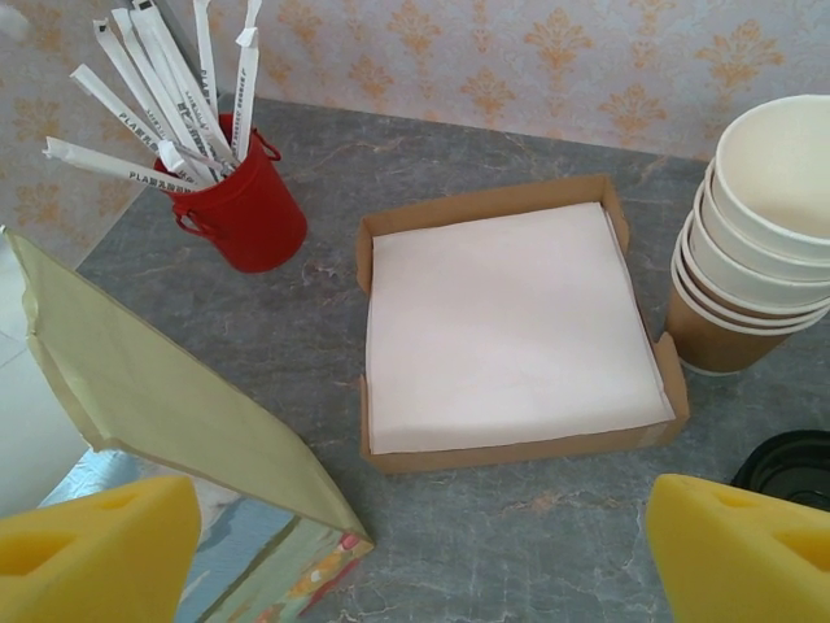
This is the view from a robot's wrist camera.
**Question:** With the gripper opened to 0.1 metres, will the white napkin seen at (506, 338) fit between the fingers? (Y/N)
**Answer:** N

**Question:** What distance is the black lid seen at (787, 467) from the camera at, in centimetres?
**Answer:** 29 centimetres

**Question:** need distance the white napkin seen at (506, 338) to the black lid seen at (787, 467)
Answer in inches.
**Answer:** 7 inches

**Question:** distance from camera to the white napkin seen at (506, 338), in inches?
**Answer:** 15 inches

